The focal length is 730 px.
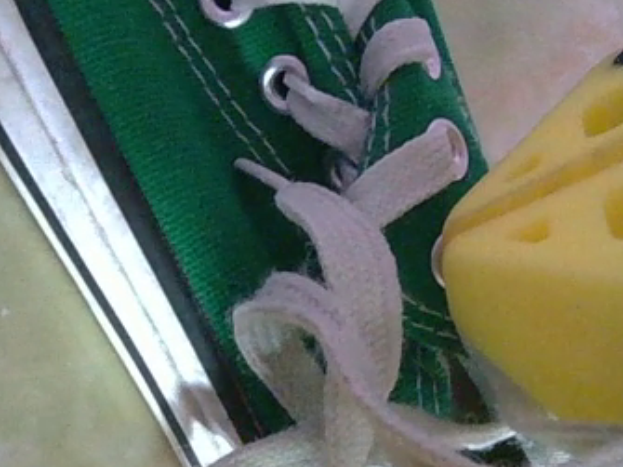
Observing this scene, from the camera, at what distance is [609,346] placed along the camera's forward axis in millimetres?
76

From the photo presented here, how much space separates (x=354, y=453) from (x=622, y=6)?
223 mm

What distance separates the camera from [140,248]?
0.342 ft

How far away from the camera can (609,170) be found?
0.09m

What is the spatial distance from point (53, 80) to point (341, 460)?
66 mm

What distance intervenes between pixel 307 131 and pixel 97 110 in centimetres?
3.2

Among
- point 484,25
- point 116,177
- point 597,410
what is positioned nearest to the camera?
point 597,410

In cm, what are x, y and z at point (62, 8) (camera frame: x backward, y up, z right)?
(-10.6, 3.2, -3.5)

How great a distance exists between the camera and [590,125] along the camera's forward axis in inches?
3.88

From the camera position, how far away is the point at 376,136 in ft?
0.36

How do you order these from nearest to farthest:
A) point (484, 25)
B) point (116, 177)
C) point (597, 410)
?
point (597, 410), point (116, 177), point (484, 25)

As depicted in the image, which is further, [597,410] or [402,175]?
[402,175]

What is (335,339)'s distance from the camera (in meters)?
0.09

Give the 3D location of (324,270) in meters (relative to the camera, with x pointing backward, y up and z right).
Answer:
(-0.093, -0.005, 0.002)

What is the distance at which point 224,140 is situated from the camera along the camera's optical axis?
0.12 meters

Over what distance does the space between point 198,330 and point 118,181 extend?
24mm

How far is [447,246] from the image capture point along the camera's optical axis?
95mm

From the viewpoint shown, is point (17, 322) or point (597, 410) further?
point (17, 322)

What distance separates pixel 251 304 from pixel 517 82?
0.14 meters

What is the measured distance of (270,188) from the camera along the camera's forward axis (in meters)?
0.12

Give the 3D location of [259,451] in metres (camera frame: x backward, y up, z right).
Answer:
(-0.099, -0.030, -0.007)

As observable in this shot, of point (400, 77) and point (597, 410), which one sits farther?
point (400, 77)
